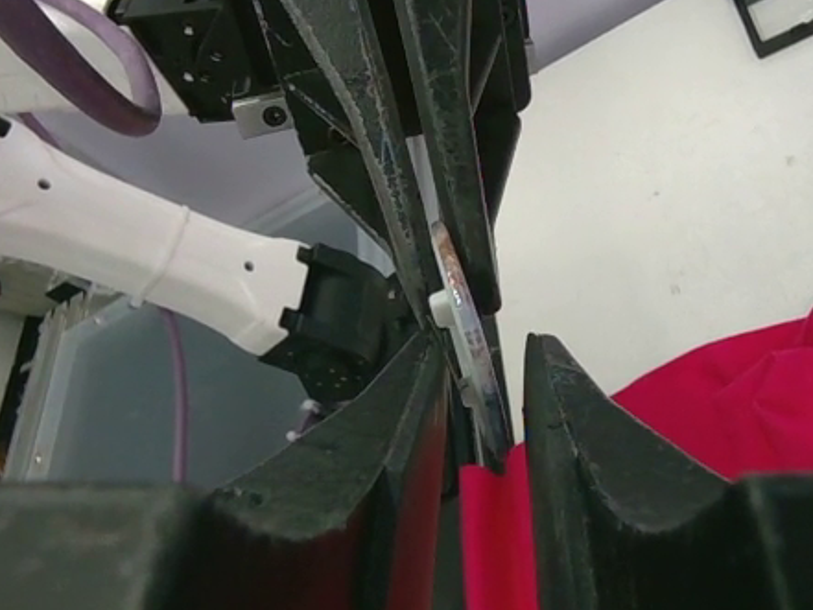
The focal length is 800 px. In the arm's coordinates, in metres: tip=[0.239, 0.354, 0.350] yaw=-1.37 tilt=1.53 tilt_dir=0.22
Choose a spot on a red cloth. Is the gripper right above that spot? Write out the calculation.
Red cloth: at (802, 397)
Going straight down, the gripper lands at: (484, 345)
Error right in the image ≈ 0.013 m
Error up in the image ≈ 0.117 m (measured in the arm's xy plane; from this camera angle, the point appears below the landing spot)
Image right, in the arm's axes = (cos(yaw), sin(yaw)) = (cos(-1.37), sin(-1.37)) = (0.199, -0.980)
Image up, in the arm's axes = (-sin(yaw), cos(yaw)) = (0.980, 0.199)
Move = error right × image right + error up × image up = 0.013 × (0.199, -0.980) + 0.117 × (0.980, 0.199) = (0.117, 0.011) m
New position = tip + move = (0.239, 0.354) + (0.117, 0.011) = (0.356, 0.365) m
Distance to move = √(0.117² + 0.011²) = 0.118 m
Lined up (within 0.02 m)? 0.118 ≥ 0.02, so no
